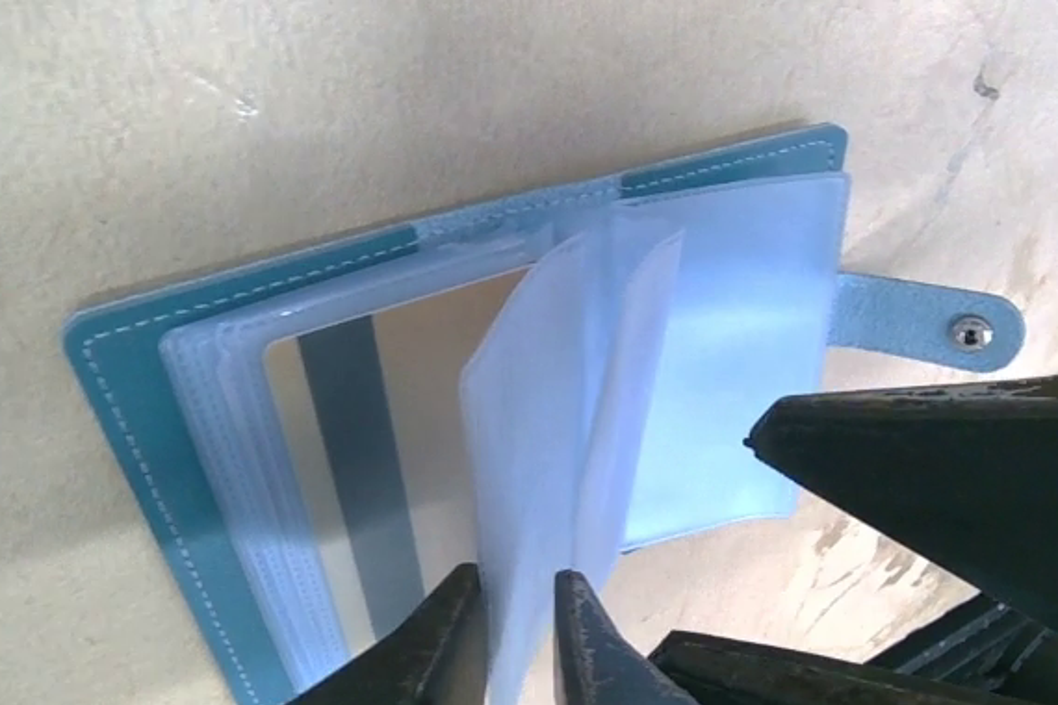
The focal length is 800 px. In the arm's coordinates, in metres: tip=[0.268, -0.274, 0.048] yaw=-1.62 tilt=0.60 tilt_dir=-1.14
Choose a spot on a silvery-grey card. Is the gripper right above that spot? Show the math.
Silvery-grey card: pixel (368, 464)
Going straight down, the gripper lands at: (456, 505)
Gap right in the image ~ -0.017 m
Gap up in the image ~ 0.017 m
Image right, in the arm's axes = (cos(yaw), sin(yaw)) = (cos(-1.62), sin(-1.62)) = (-0.049, -0.999)
Image up, in the arm's axes = (-sin(yaw), cos(yaw)) = (0.999, -0.049)
Move = gap right * image right + gap up * image up = -0.017 * (-0.049, -0.999) + 0.017 * (0.999, -0.049) = (0.018, 0.016) m
Target = tip + move = (0.268, -0.274) + (0.018, 0.016) = (0.286, -0.258) m
Length of the move = sqrt(0.018**2 + 0.016**2) = 0.024 m
Lined up (within 0.02 m)? 0.024 >= 0.02, so no
